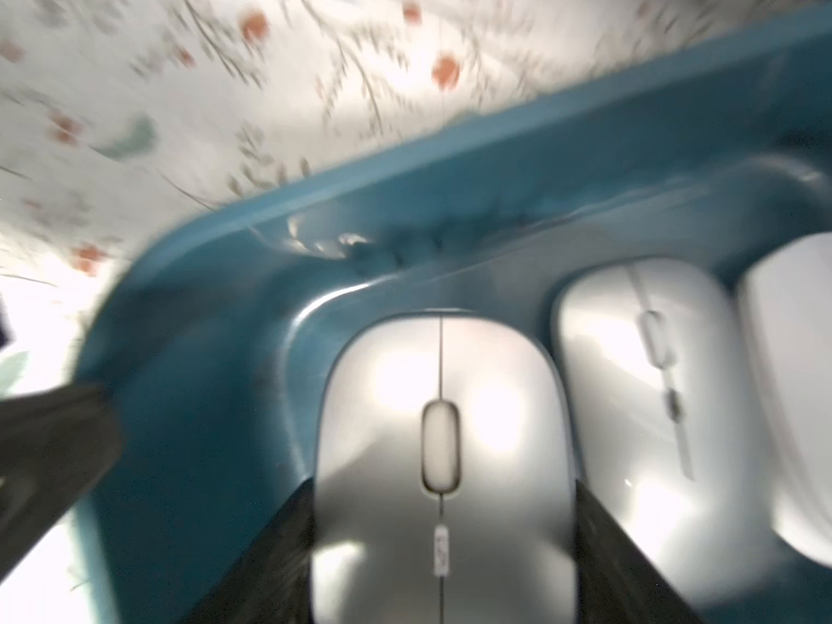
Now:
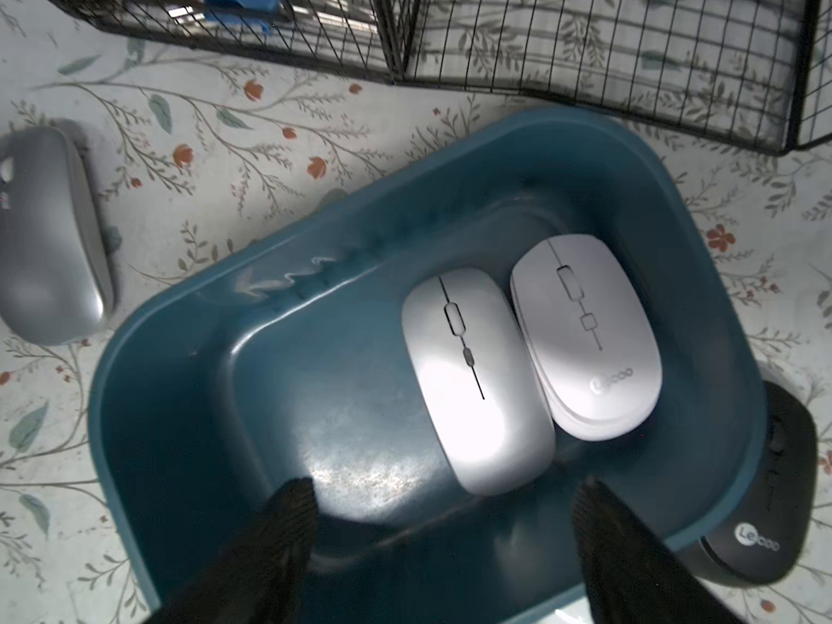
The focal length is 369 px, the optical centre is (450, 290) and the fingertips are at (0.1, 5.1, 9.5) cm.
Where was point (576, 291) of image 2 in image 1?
out of view
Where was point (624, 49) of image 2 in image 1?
out of view
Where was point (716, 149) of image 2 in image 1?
out of view
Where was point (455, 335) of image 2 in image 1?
[654, 365]
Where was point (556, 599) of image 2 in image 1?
out of view
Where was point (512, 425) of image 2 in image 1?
[728, 528]
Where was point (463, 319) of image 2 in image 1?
[671, 342]
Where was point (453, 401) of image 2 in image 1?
[634, 470]
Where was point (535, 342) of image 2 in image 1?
[787, 402]
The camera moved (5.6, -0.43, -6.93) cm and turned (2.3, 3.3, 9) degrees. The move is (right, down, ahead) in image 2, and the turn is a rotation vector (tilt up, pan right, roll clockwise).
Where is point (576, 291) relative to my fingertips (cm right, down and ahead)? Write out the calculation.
Match in image 1: out of view, so can't triangulate
Depth: about 18.4 cm
Right of the camera = (x - centre x) * depth / focal length = (576 - 450) * 18.4 / 369 = 6.3 cm
Down from the camera = (y - centre y) * depth / focal length = (291 - 290) * 18.4 / 369 = 0.0 cm
Offset = (right, down, depth) - fingertips = (6.3, 0.0, 18.4) - (0.1, 5.1, 9.5) = (6.2, -5.1, 8.9) cm
If I closed now, would that point be between the fingertips? no
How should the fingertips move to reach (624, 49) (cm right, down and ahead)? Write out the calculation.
Match in image 1: out of view, so can't triangulate
Depth: about 21.4 cm
Right of the camera: about 10.1 cm
Down from the camera: about -13.1 cm
Offset = (right, down, depth) - fingertips = (10.1, -13.1, 21.4) - (0.1, 5.1, 9.5) = (10.0, -18.2, 11.9) cm
If I closed now, would that point be between the fingertips? no
